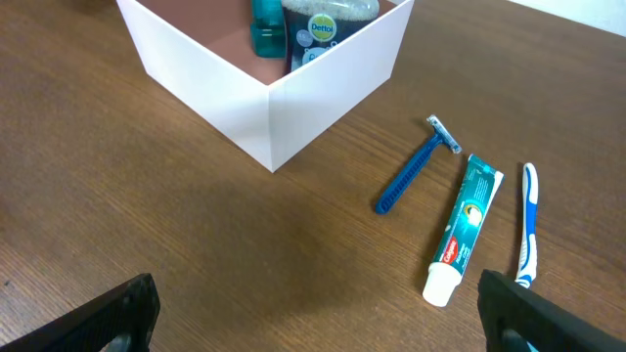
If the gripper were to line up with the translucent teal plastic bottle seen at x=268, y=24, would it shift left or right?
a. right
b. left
b

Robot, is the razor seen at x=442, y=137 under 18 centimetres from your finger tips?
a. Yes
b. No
b

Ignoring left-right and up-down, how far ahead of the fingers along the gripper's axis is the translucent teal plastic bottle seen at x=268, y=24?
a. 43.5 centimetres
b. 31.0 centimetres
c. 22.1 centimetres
b

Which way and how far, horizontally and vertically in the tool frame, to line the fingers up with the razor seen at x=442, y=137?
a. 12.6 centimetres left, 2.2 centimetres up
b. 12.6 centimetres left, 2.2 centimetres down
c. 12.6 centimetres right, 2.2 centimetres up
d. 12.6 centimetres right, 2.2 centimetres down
d

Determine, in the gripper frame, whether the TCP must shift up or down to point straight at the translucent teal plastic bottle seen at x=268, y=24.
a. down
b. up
b

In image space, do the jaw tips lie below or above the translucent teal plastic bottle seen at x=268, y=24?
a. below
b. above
a

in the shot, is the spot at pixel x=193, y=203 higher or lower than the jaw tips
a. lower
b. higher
b

